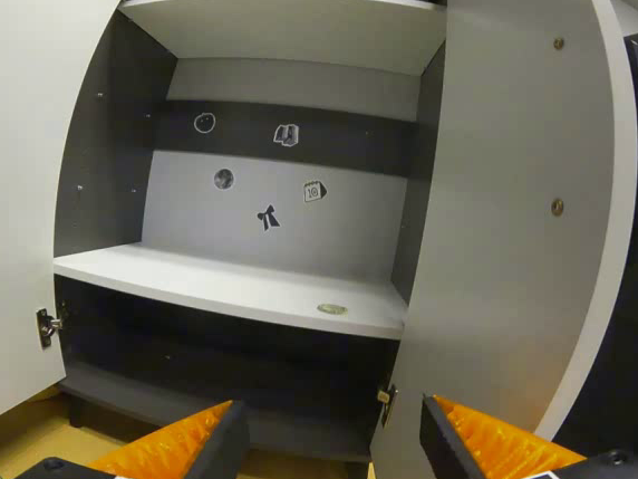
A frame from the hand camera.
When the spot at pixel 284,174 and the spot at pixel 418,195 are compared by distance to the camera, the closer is the spot at pixel 418,195.
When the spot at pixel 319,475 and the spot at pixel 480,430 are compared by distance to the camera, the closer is the spot at pixel 480,430.
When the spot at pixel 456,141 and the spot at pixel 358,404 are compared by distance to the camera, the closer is the spot at pixel 456,141.
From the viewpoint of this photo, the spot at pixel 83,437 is 445 mm away.
